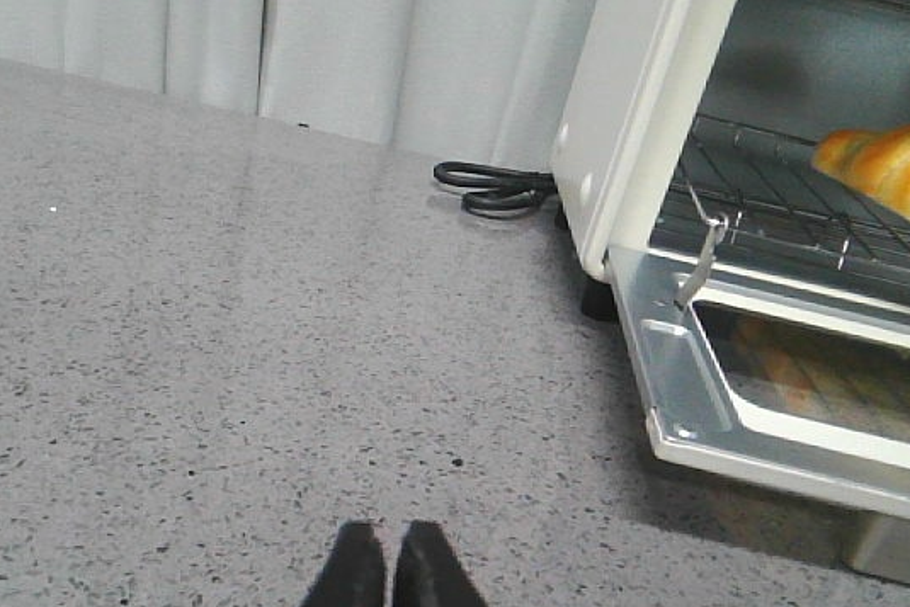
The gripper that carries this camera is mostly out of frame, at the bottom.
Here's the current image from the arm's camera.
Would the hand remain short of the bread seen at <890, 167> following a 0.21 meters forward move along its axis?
Yes.
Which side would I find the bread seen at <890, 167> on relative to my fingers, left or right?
Right.
